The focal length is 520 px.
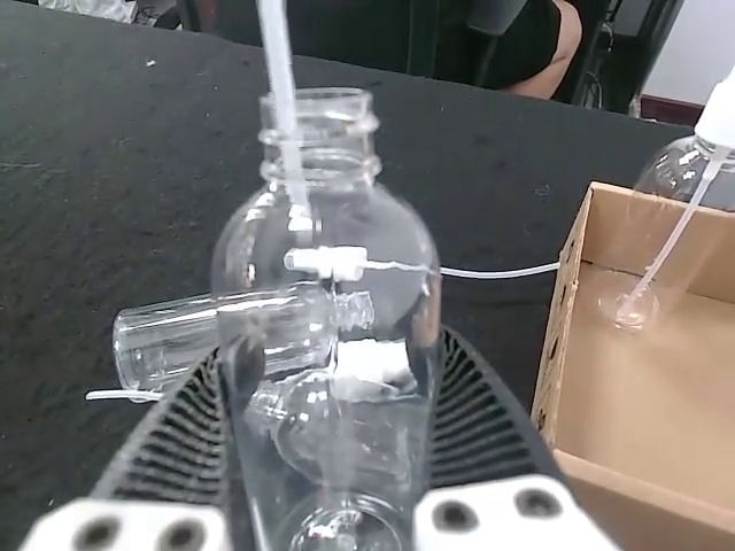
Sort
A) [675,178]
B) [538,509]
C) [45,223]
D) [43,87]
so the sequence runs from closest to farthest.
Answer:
[538,509] → [675,178] → [45,223] → [43,87]

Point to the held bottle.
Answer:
[327,229]

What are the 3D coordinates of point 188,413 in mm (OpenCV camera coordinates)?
(-33, 28, 100)

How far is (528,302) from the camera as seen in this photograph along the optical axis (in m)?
0.295

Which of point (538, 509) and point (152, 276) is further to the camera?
point (152, 276)

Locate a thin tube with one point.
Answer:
(281, 93)

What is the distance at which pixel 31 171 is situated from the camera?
1.254 feet

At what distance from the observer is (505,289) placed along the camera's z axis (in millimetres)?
300

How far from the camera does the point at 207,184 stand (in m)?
0.369

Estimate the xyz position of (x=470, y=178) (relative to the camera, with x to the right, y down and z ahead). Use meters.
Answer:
(0.078, -0.065, 0.371)

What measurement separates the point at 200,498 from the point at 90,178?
1.145ft

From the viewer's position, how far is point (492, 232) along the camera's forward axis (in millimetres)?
332

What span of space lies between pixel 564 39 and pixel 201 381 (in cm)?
127.9

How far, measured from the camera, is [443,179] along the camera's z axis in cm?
37.1

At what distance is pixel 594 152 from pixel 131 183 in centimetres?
33.6

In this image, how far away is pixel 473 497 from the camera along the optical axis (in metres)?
0.079

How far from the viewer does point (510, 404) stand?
0.322 feet

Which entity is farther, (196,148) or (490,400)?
(196,148)

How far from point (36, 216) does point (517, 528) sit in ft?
1.220
